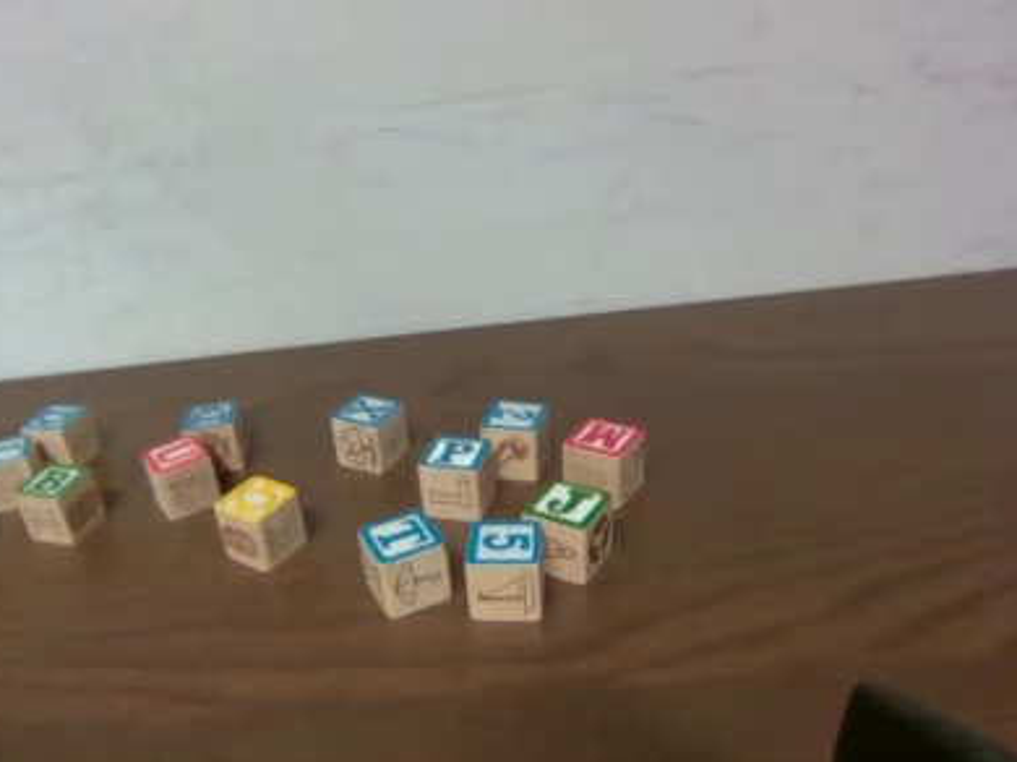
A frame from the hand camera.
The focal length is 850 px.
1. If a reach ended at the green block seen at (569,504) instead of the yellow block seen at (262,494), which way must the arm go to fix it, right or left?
Left.
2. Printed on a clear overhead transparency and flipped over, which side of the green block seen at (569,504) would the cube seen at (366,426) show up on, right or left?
Right.
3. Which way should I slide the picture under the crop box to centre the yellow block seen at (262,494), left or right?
Right.
